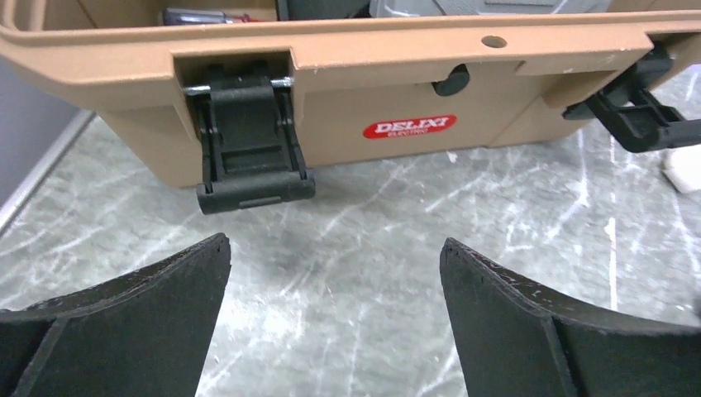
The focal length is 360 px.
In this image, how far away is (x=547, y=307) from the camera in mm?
80

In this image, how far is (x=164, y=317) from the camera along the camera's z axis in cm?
9.7

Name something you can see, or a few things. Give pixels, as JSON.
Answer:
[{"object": "tan plastic toolbox", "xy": [372, 91]}]

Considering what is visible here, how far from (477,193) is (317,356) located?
0.693ft

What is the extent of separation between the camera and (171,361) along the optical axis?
0.101 meters

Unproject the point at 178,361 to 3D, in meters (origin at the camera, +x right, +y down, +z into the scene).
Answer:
(-0.051, 0.047, 0.105)

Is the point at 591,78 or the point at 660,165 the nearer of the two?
the point at 591,78

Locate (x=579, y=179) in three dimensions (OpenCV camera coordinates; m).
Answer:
(0.246, -0.022, 0.377)

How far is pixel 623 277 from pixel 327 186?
0.297m

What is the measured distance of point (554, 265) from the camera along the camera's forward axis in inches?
13.12

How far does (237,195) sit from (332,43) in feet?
0.269

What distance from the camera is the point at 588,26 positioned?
200mm

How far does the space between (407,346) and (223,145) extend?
0.209 metres

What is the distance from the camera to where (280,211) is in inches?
12.24

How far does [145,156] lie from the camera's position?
0.241 metres

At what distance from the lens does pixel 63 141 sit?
313 mm

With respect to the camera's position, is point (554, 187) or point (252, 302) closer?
point (252, 302)

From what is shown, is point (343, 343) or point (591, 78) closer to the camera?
point (591, 78)
